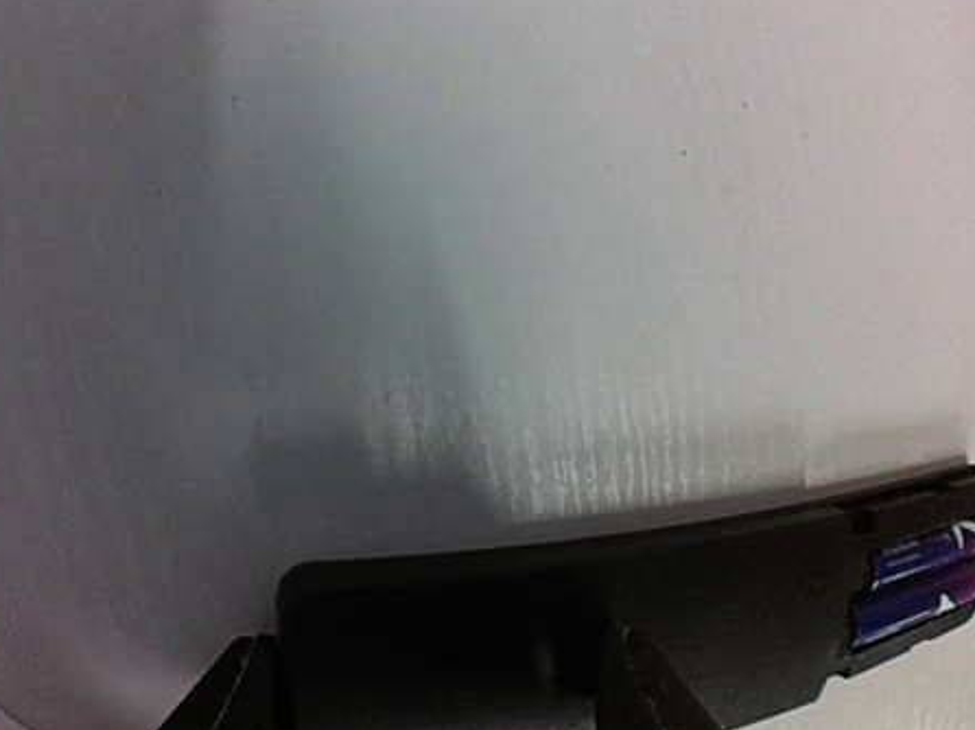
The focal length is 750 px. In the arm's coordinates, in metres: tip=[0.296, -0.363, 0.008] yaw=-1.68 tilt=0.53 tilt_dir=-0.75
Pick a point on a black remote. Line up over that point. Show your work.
Black remote: pixel (567, 621)
Going straight down, the gripper lands at: (437, 675)
Gap right in the image ~ 0.017 m
Gap up in the image ~ 0.008 m
Image right, in the arm's axes = (cos(yaw), sin(yaw)) = (cos(-1.68), sin(-1.68)) = (-0.109, -0.994)
Image up, in the arm's axes = (-sin(yaw), cos(yaw)) = (0.994, -0.109)
Move = gap right * image right + gap up * image up = 0.017 * (-0.109, -0.994) + 0.008 * (0.994, -0.109) = (0.006, -0.018) m
New position = tip + move = (0.296, -0.363) + (0.006, -0.018) = (0.302, -0.381) m
Length of the move = sqrt(0.006**2 + (-0.018)**2) = 0.019 m
Lined up to begin with (within 0.02 m)? 0.019 < 0.02, so yes
